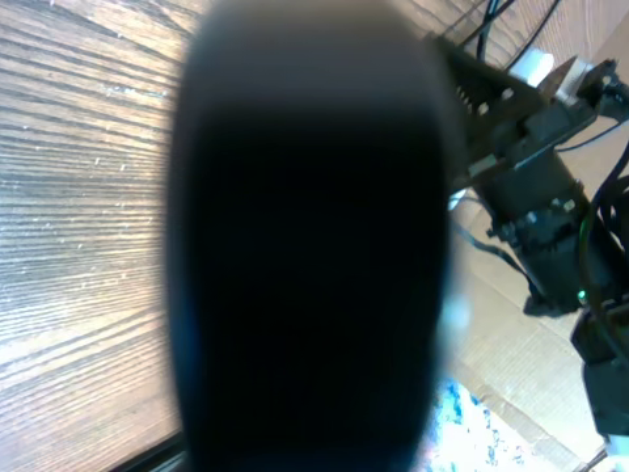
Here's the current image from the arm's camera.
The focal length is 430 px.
Which one is farther, camera-wise: point (586, 160) or point (97, 373)?
point (586, 160)

Which one is farther, camera-wise: point (506, 346) or point (96, 222)?
point (506, 346)

Work out how far point (24, 424) is from the camera's viewpoint. Use centimetres.
roughly 23.6 cm

How far does point (144, 269) lie from the point of view of this shot? Use centimetres.
roughly 23.2 cm

How much distance separates the camera from point (24, 380)? Use centimetres.
roughly 21.4 cm

